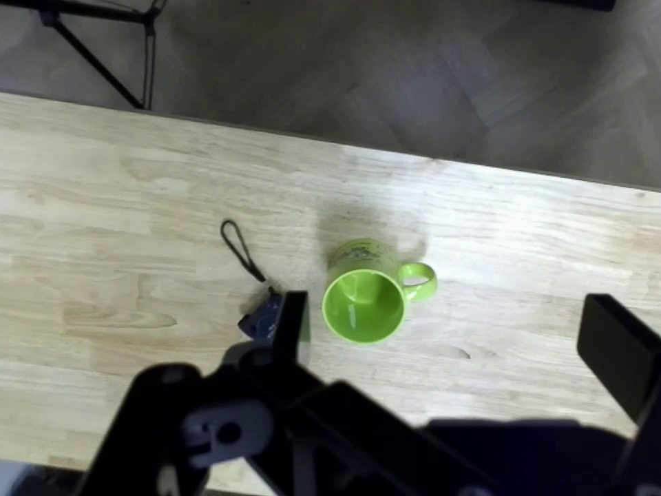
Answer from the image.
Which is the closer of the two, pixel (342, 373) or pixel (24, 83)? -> pixel (342, 373)
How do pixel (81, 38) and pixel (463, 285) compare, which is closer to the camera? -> pixel (463, 285)
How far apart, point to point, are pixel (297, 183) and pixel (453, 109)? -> about 0.743 m
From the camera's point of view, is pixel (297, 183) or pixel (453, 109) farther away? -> pixel (453, 109)
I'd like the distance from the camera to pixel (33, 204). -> about 0.608 m
